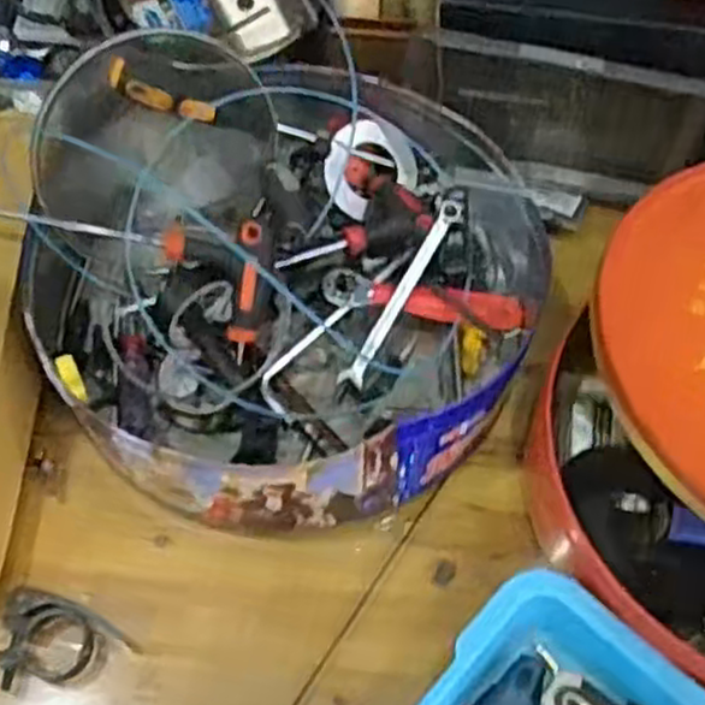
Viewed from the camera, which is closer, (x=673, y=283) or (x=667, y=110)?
(x=673, y=283)

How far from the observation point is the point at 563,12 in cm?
60.4

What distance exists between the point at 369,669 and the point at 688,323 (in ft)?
0.836

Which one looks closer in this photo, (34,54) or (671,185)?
(671,185)

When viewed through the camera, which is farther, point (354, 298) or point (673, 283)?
point (354, 298)

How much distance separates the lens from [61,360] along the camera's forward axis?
566 millimetres

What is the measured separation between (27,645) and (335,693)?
169mm

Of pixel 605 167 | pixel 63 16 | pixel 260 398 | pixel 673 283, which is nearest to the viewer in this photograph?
pixel 673 283

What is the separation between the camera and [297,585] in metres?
0.613

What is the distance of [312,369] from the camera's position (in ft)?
1.864

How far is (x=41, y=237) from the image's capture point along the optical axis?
558 mm

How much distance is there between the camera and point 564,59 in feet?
1.832

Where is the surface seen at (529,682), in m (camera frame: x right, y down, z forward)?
(0.092, 0.171, 0.472)

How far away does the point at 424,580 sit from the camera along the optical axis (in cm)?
53.2

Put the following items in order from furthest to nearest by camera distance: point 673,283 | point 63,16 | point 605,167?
1. point 63,16
2. point 605,167
3. point 673,283

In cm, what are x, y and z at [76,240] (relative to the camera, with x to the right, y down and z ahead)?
(-17.2, -7.0, 57.6)

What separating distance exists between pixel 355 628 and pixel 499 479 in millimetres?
128

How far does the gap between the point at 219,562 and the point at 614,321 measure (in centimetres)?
29.9

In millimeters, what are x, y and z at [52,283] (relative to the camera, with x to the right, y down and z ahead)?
(-195, -45, 603)

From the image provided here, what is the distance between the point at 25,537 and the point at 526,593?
292mm

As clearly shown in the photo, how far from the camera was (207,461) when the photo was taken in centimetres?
54.6

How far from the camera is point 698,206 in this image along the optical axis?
20.47 inches

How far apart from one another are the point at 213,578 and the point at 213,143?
296 mm
